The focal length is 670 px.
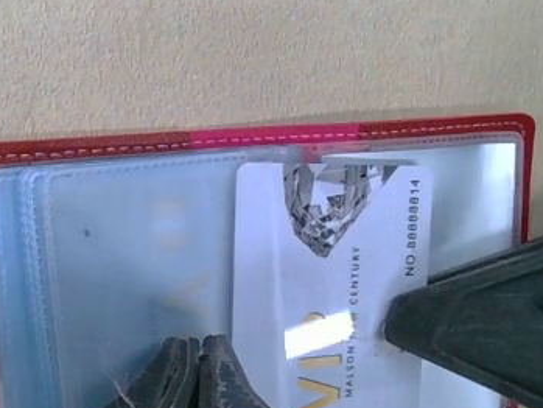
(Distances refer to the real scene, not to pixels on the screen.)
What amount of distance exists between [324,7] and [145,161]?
60 mm

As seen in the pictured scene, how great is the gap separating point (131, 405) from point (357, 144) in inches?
3.92

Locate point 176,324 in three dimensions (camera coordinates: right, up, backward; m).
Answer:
(-0.022, -0.028, -0.154)

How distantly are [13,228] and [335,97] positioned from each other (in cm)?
8.5

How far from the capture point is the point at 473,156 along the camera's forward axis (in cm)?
19.2

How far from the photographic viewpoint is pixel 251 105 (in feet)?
0.532

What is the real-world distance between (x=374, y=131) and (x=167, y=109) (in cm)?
5.6

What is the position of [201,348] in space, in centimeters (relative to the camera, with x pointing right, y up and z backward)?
(-1.4, -2.8, -13.0)

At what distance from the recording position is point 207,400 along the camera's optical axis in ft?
0.324

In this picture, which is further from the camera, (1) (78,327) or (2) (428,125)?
(2) (428,125)

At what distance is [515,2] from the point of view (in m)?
0.195

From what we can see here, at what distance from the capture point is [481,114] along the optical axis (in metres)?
0.194

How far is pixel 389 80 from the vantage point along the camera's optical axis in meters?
0.179

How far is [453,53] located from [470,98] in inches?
0.55

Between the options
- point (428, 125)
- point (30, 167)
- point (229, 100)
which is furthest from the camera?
point (428, 125)

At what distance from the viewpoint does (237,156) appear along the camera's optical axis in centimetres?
15.7

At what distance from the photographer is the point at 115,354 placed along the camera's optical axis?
0.150m

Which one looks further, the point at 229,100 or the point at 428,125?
the point at 428,125

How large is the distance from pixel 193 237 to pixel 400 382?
0.225 feet

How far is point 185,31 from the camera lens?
153mm

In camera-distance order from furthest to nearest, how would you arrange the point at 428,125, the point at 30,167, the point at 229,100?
the point at 428,125
the point at 229,100
the point at 30,167

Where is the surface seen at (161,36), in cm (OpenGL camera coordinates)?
(-2.5, 3.7, -15.1)

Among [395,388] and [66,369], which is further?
[395,388]
